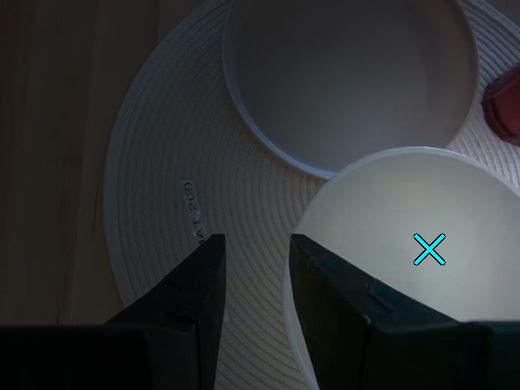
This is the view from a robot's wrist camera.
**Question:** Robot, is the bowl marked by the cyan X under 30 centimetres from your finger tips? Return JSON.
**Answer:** {"result": true}

